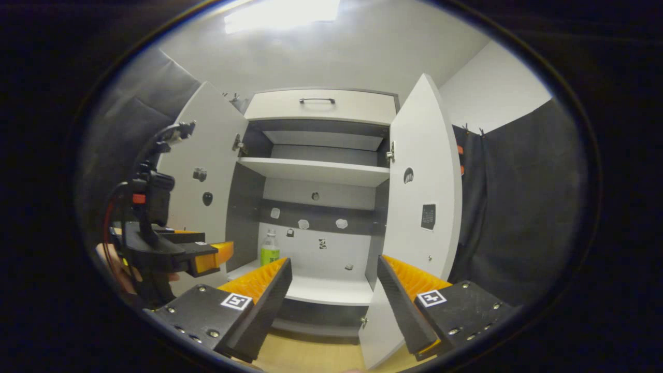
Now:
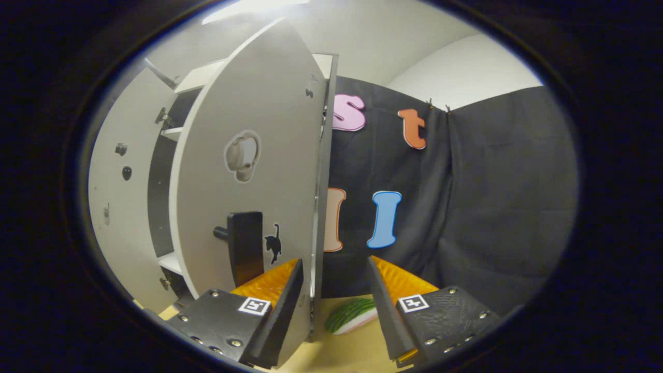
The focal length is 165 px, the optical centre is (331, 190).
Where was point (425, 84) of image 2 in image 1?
[458, 106]
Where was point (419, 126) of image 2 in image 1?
[459, 154]
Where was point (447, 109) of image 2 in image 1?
[481, 132]
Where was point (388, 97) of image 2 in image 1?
hidden
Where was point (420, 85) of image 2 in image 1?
[453, 108]
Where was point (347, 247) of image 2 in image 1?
hidden
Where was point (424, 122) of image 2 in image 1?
[462, 148]
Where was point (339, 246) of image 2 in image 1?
hidden
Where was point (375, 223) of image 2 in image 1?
hidden
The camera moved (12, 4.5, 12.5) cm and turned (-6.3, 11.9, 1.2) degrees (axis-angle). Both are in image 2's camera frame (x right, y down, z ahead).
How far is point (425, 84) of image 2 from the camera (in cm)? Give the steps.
Match in image 1: (458, 106)
Lens distortion: too large to triangulate
Depth ≈ 115.5 cm
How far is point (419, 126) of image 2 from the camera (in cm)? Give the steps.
Match in image 1: (459, 154)
Lens distortion: too large to triangulate
Depth ≈ 83.4 cm
